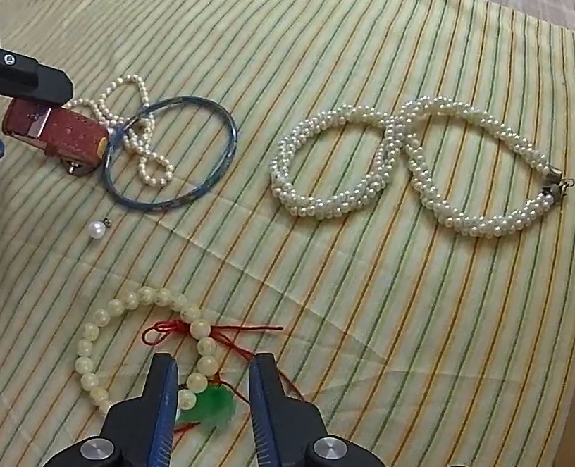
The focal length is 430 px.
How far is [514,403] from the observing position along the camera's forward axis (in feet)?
0.455

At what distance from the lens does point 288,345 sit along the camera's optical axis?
158 millimetres

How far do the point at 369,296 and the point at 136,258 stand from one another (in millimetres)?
99

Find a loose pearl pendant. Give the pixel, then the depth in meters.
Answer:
(98,229), 0.186 meters

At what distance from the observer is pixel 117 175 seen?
0.203 meters

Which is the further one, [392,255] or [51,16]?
[51,16]

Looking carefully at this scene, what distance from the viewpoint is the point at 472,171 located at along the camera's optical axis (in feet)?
0.608

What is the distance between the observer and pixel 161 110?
0.724ft

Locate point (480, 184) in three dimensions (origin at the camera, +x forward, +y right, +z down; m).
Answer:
(0.182, 0.088, -0.023)

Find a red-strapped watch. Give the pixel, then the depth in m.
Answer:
(56, 132), 0.175 m

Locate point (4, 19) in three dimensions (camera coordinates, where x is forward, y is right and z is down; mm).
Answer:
(303, -251, -207)

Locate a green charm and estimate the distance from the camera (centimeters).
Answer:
(213,406), 14.9 centimeters

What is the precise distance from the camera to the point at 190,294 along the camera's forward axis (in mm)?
171

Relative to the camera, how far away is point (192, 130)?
21.1 cm

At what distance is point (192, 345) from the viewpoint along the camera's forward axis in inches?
6.36

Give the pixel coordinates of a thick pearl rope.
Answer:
(412, 167)

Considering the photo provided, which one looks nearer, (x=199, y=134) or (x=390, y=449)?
(x=390, y=449)

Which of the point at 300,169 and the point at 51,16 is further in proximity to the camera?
the point at 51,16

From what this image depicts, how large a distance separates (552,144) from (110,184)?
0.734ft

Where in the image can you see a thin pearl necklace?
[145, 138]

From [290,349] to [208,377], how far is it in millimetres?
33

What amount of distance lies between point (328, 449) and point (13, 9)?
17.11 inches
